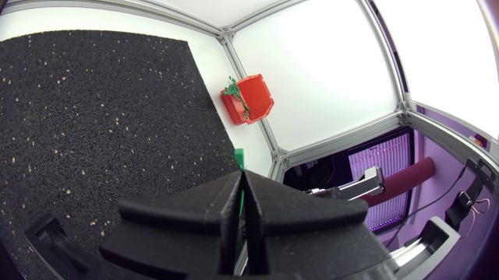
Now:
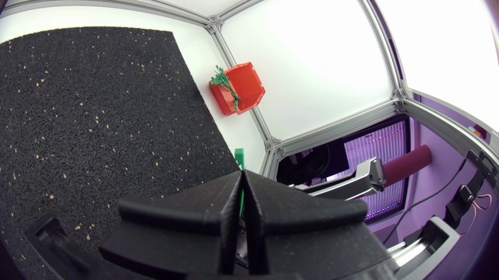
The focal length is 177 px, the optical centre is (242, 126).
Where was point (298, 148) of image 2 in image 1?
[303, 159]
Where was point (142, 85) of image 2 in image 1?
[160, 92]
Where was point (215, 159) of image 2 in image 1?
[225, 165]
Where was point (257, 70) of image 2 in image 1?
[267, 82]
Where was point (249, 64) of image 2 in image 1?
[260, 76]
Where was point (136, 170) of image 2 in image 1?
[153, 172]
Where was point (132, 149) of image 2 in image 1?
[150, 152]
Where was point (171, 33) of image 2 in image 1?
[186, 42]
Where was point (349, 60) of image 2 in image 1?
[355, 73]
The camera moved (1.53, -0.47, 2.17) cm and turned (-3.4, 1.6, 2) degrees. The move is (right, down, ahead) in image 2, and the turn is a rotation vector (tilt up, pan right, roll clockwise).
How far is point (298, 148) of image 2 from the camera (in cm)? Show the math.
Match in image 1: (303, 159)
Lens distortion: small
Without the rotation = (303, 159) rotated by (3.4, -1.6, -2) degrees = (298, 146)
Disparity in y = 146 - 148 = -2 px, too small to triangulate
Depth ≈ 85.6 cm
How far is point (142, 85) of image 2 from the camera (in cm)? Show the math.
Match in image 1: (160, 92)
Lens distortion: too large to triangulate
Depth ≈ 30.7 cm
